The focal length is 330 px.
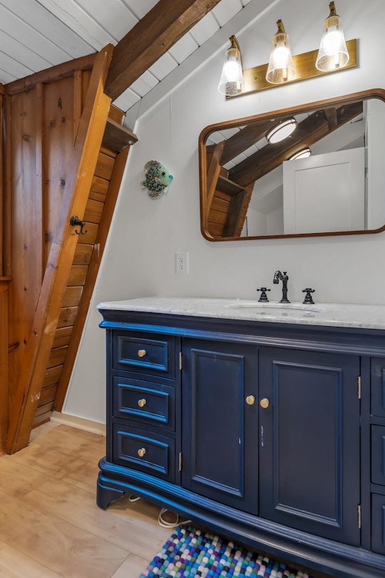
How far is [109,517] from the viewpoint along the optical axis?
1538 mm

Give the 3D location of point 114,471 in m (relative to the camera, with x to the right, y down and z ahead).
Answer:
(-0.35, 0.82, 1.55)

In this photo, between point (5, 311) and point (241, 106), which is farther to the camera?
point (5, 311)

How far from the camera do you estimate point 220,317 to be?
1252 mm

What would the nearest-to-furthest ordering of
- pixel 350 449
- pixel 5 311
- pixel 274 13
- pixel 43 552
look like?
pixel 350 449
pixel 43 552
pixel 274 13
pixel 5 311

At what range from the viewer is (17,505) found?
1605 mm

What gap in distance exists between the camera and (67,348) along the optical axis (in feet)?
7.49

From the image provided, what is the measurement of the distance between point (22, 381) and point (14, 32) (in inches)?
72.2

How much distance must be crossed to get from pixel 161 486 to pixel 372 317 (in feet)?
3.56

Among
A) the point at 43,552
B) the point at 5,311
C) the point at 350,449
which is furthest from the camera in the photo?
the point at 5,311

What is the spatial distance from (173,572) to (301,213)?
5.06 ft

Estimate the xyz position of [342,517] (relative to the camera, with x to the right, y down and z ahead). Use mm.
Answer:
(492, 741, 1136)

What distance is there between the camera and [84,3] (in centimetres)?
141

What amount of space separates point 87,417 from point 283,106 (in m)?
2.23

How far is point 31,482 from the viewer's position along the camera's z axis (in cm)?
177

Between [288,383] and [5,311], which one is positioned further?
[5,311]

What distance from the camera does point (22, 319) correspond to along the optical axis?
6.65 ft

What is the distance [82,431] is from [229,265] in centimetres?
150

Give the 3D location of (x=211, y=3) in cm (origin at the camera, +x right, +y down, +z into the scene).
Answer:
(9, -134, 147)

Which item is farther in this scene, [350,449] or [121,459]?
[121,459]

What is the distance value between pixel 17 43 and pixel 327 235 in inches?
71.4

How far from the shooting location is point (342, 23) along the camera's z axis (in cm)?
146

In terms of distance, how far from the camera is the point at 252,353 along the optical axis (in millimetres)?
1246
